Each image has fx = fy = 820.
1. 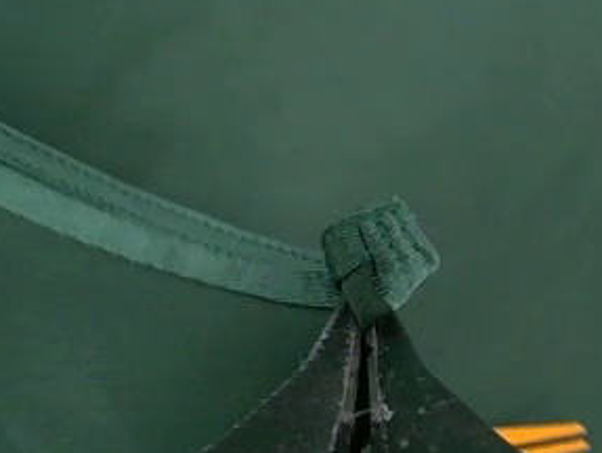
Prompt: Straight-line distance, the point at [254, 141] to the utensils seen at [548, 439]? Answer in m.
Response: Best guess: 0.127 meters.

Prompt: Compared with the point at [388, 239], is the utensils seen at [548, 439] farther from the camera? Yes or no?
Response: yes

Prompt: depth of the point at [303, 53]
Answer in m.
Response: It's roughly 0.241 meters from the lens.

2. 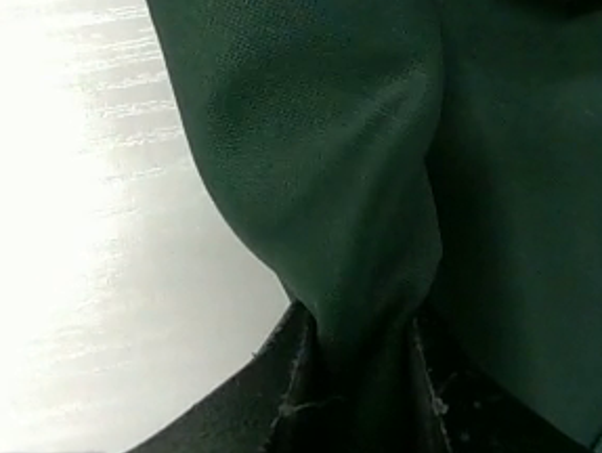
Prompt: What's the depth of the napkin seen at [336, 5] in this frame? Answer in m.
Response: Roughly 0.128 meters from the viewpoint.

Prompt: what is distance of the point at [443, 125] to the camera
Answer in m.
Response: 0.152 meters.

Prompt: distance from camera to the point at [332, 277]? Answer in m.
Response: It's roughly 0.131 meters from the lens.

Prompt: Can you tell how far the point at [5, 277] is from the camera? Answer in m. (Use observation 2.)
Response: Approximately 0.153 meters.

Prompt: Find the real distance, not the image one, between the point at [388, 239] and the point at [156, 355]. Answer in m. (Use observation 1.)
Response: About 0.084 meters.

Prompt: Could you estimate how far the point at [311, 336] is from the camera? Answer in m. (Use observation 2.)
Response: Somewhere near 0.123 meters.

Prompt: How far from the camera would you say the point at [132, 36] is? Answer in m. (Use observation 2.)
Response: The point at [132, 36] sits about 0.144 meters away.

